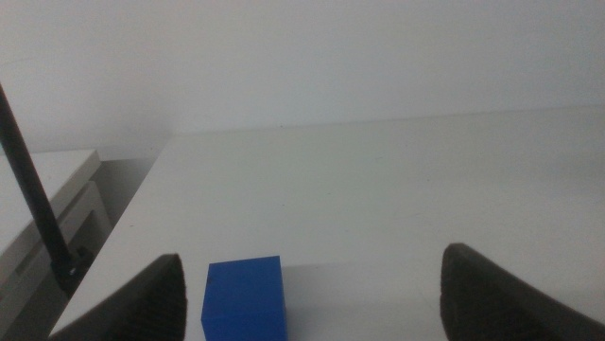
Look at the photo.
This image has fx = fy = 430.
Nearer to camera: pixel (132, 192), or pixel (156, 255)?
pixel (156, 255)
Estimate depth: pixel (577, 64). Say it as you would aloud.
sixty-one centimetres
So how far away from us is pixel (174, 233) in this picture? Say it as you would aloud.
forty-four centimetres
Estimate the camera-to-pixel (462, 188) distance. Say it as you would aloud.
forty-seven centimetres
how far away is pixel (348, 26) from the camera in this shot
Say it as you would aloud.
fifty-eight centimetres
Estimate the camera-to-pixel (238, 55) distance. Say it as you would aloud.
sixty centimetres
